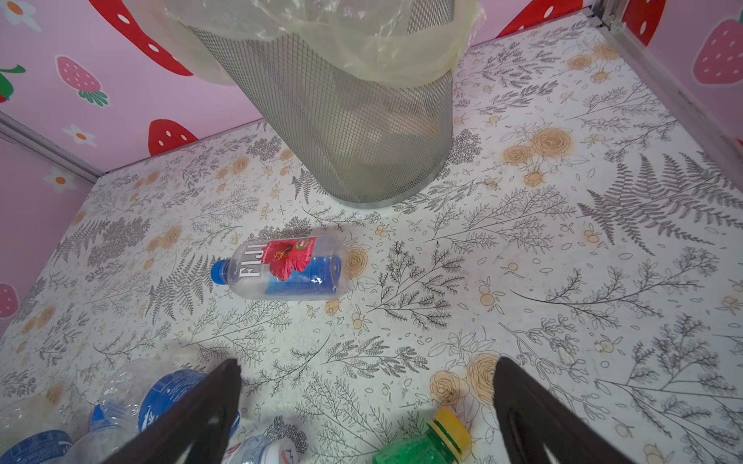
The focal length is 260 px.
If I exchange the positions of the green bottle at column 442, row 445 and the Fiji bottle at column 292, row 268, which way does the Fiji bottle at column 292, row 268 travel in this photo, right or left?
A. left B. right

B.

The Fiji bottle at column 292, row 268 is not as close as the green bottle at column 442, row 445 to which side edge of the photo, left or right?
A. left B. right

B.

